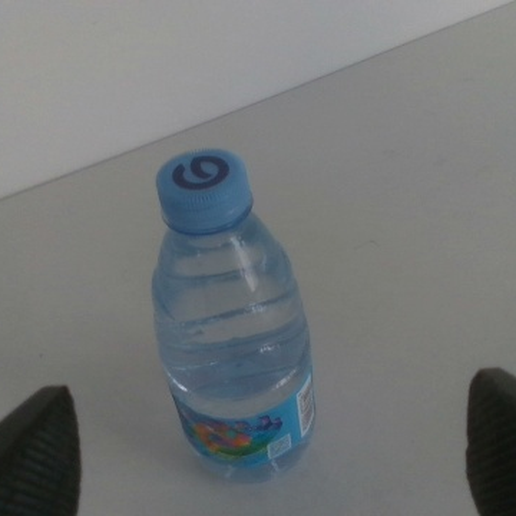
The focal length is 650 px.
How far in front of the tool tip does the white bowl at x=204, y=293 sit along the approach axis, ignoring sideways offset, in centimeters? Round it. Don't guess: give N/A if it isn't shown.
N/A
Could you estimate how far the bottle at x=234, y=330 is from the fingertips of the gripper, in centimeters? Round it. Don't guess: give N/A if it isn't shown.
13 centimeters.
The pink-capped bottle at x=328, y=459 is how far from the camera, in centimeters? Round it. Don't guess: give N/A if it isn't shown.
N/A
